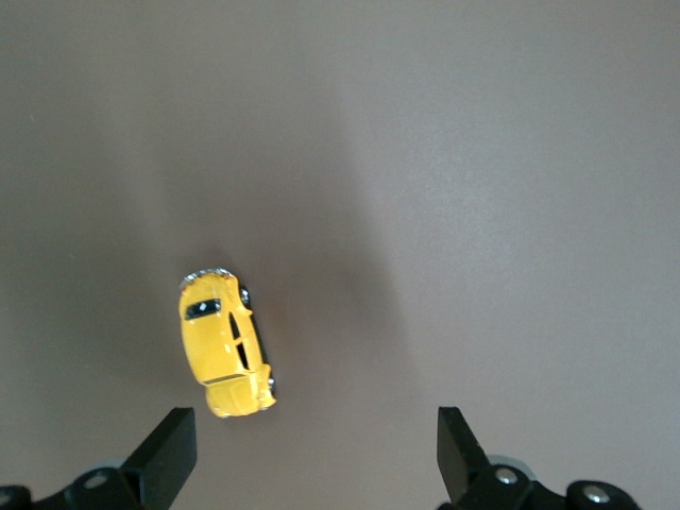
**Question:** At which pixel can you see the car, and how far away, in millimetres?
**Answer:** <226, 342>, 274 mm

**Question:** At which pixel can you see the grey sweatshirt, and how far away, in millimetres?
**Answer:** Grey sweatshirt not visible

